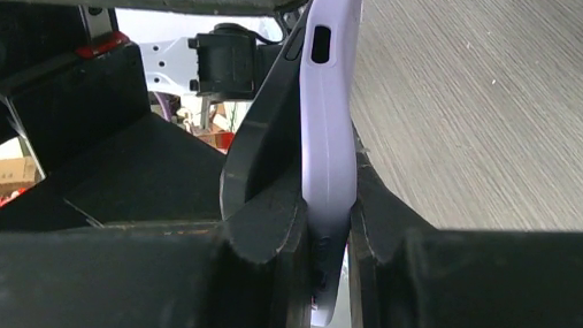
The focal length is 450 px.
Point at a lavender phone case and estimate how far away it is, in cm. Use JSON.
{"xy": [334, 17], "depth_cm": 13.7}
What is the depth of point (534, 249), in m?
0.033
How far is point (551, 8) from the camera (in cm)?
24.0
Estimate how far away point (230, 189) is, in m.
0.104
